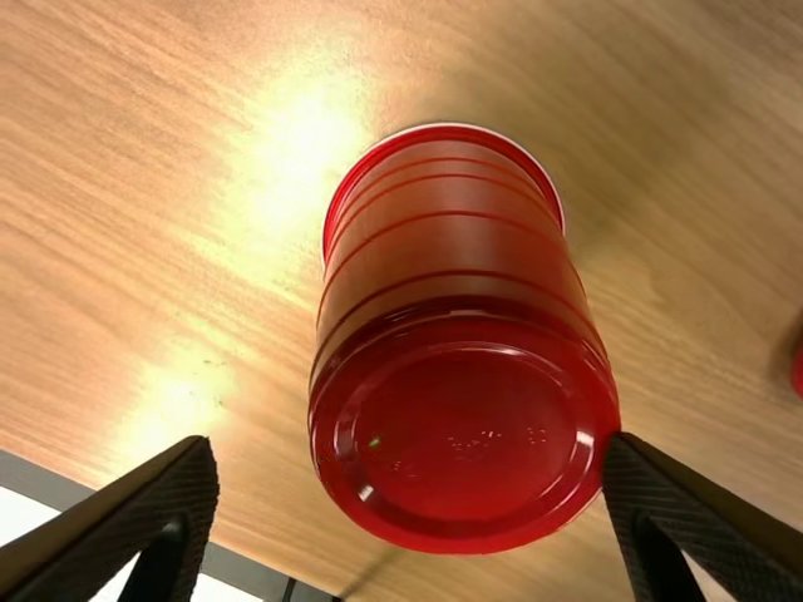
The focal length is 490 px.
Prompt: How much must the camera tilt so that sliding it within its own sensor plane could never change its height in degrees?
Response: 28 deg

